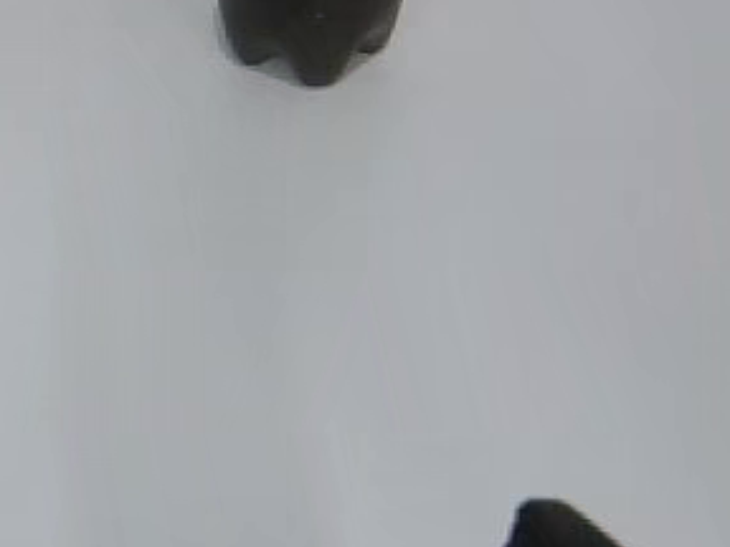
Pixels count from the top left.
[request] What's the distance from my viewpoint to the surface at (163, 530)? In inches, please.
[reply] 12.5 in
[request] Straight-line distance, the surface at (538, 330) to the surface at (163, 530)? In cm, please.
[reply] 12.5 cm
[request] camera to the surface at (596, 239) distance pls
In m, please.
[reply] 0.393 m
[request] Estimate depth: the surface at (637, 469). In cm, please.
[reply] 34.3 cm
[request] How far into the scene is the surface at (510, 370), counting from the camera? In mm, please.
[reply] 359 mm
